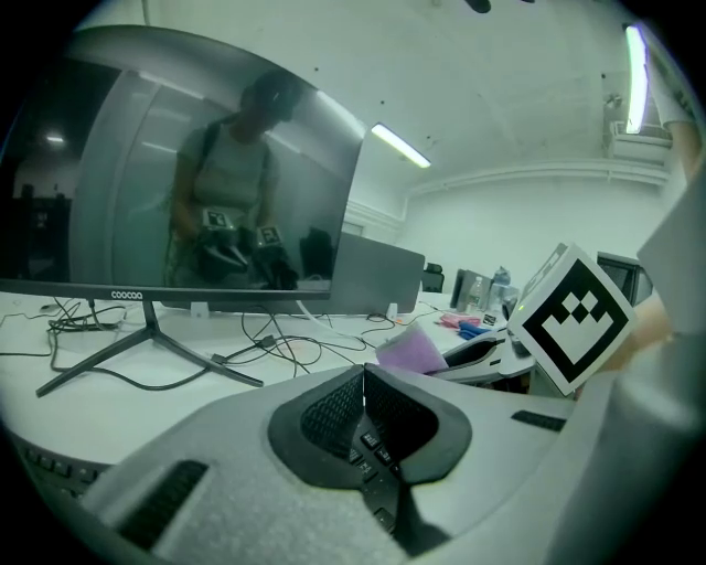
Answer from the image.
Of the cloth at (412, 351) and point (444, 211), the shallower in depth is the cloth at (412, 351).
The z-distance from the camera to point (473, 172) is 2.43 m.
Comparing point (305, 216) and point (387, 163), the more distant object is point (387, 163).
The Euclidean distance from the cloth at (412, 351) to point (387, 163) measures 4.03 m.
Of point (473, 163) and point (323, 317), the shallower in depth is point (323, 317).
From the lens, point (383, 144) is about 2.59 m away.
